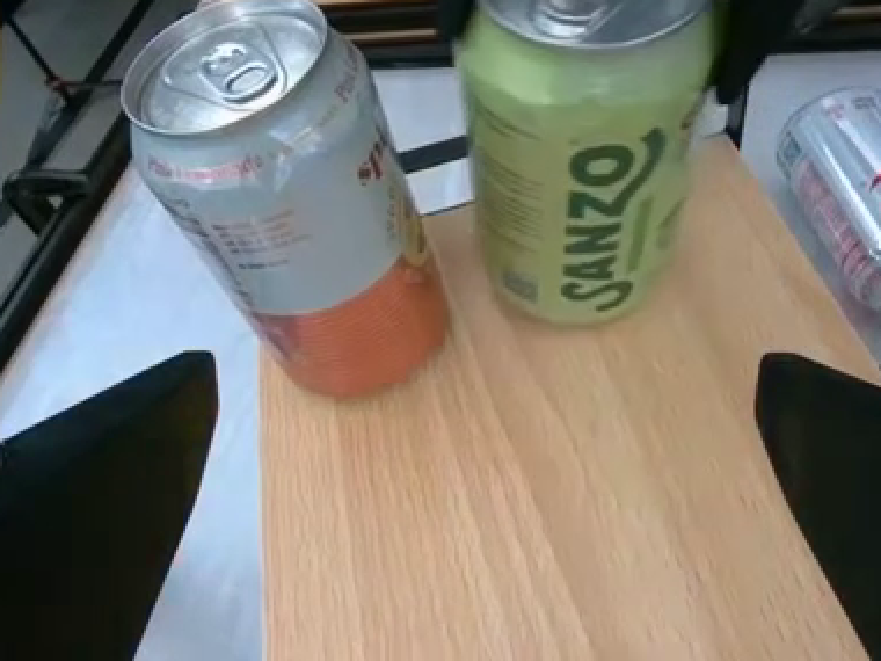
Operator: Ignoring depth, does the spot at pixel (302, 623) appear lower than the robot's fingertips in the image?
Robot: yes
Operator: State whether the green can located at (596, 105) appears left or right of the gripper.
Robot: right
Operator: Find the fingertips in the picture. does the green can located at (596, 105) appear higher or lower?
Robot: higher
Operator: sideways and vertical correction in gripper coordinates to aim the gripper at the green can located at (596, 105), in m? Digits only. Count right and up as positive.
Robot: [0.03, 0.03]
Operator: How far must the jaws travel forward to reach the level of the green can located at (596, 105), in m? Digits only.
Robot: 0.08
